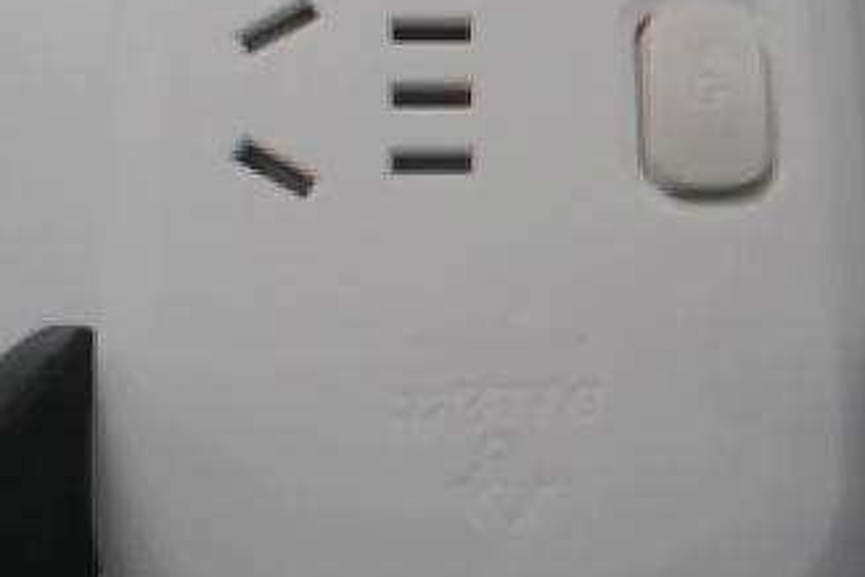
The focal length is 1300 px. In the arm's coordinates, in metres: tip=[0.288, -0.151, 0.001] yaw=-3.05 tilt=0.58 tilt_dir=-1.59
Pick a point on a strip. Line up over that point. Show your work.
Strip: at (488, 337)
Spot straight below the gripper: (500, 468)
Gap right in the image ≈ -0.002 m
Gap up in the image ≈ 0.011 m
Image right, in the arm's axes = (cos(yaw), sin(yaw)) = (cos(-3.05), sin(-3.05)) = (-0.996, -0.091)
Image up, in the arm's axes = (-sin(yaw), cos(yaw)) = (0.091, -0.996)
Move = gap right × image right + gap up × image up = -0.002 × (-0.996, -0.091) + 0.011 × (0.091, -0.996) = (0.003, -0.011) m
Target = tip + move = (0.288, -0.151) + (0.003, -0.011) = (0.291, -0.162) m
Length of the move = √(0.003² + (-0.011)²) = 0.011 m
Lined up before moving (within 0.02 m)? 0.011 < 0.02, so yes
